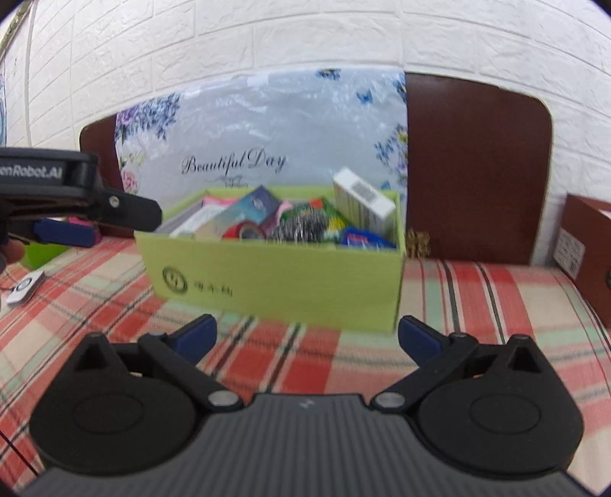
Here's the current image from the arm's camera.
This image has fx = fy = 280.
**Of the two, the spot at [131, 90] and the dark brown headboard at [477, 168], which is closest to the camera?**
The dark brown headboard at [477, 168] is closer.

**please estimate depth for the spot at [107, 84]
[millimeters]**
Looks like 395 millimeters.

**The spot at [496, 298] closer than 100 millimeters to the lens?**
No

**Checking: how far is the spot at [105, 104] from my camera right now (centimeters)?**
Around 41.6 centimeters.

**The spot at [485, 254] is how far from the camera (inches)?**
Roughly 13.5 inches.

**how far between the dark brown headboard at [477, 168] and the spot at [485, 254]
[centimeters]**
Just about 12.2 centimeters.

